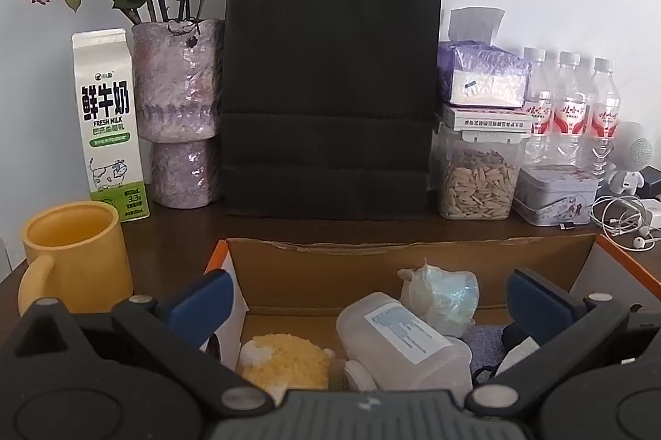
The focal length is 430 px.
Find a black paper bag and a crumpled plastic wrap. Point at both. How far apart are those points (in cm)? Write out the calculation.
Black paper bag: pixel (330, 82), depth: about 49.2 cm
Crumpled plastic wrap: pixel (439, 292), depth: about 29.2 cm
Offset in the image plane: about 20.9 cm
Depth offset = 49.2 - 29.2 = 20.0 cm
Straight-line distance = sqrt(offset in the image plane^2 + depth offset^2) = sqrt(20.9^2 + 20.0^2) = 28.9 cm
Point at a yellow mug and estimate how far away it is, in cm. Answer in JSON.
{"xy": [74, 255], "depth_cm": 26.9}
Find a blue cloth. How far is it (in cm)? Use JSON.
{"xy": [482, 338], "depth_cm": 31.3}
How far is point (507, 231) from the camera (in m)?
0.52
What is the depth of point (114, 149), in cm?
44.2
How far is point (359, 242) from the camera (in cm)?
48.2
